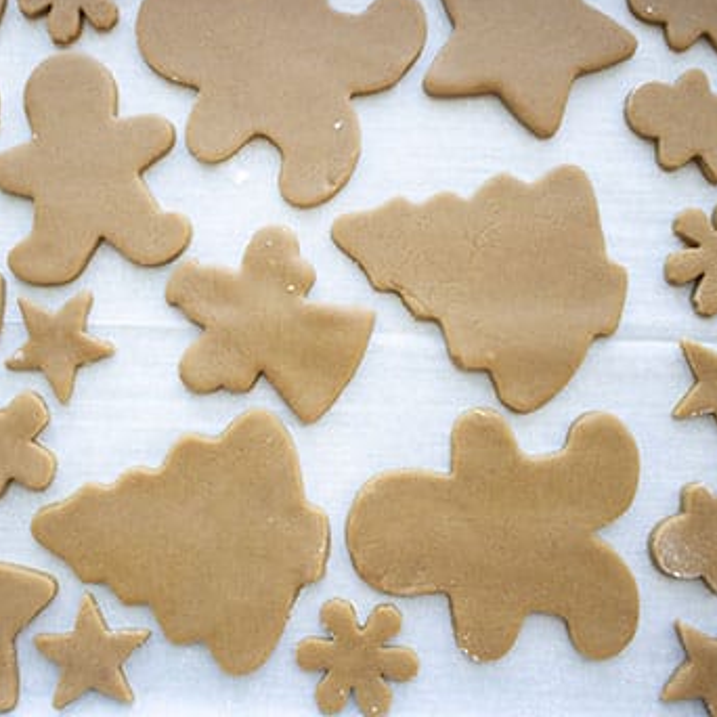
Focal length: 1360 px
Query: Quick check: how far is the star-shaped cookie located at <523, 34> from the flower-shaped cookie located at <694, 1>? Measure in meters. A rough figure will do.
Result: 0.06 m
Query: Compared to 0.1 m, is the gingerbread man cookie located at <508, 535> wider?
Result: No
Query: Tell me how wide the raw dough cutout located at <202, 539> is. Measure in meters. A rough figure will do.
Result: 0.08 m
Query: Give an estimate of the distance between the gingerbread man cookie located at <508, 535> and the raw dough cutout located at <202, 539>. Measure in meters. A rough figure will do.
Result: 0.11 m
